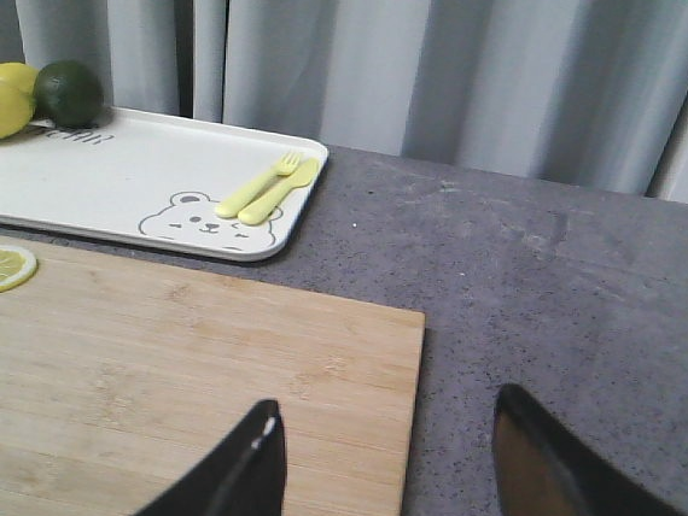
For alignment with the wooden cutting board at pixel (135, 361), the direction of travel is left.
Moving straight along its axis, the tool tip reaches the level of the lemon at pixel (22, 264) after twenty-nine centimetres.
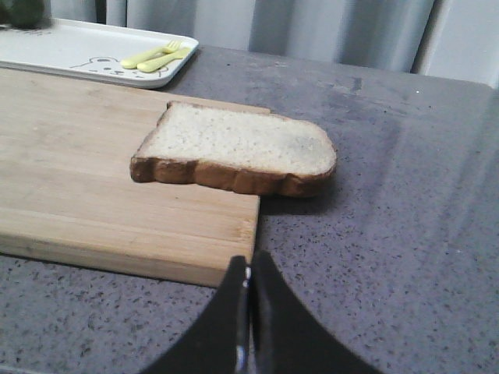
Moving straight along its axis, the tool tip reaches the level of the bread at pixel (242, 152) after sixteen centimetres.
